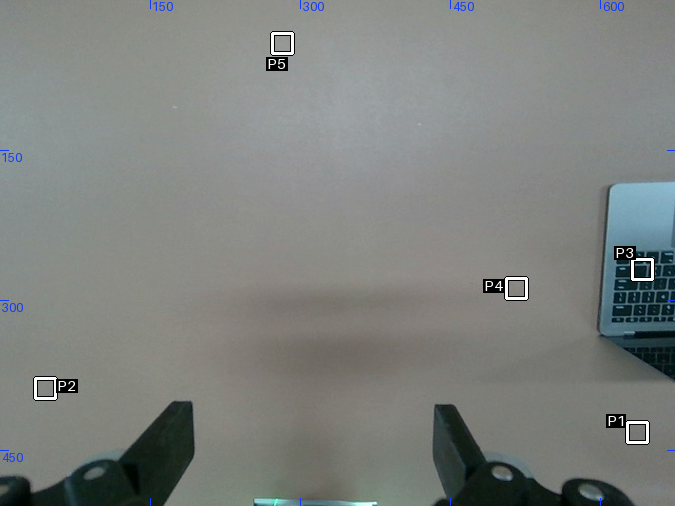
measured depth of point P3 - 55.4 cm
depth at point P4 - 56.9 cm
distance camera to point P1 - 59.7 cm
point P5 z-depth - 52.7 cm
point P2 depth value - 62.9 cm
